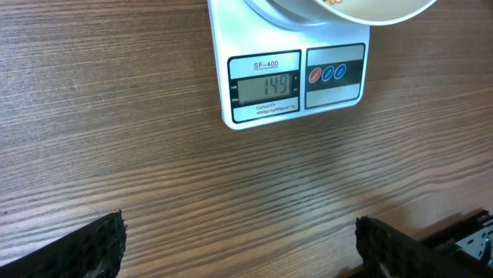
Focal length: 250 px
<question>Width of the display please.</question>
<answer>approx. 1.9 cm</answer>
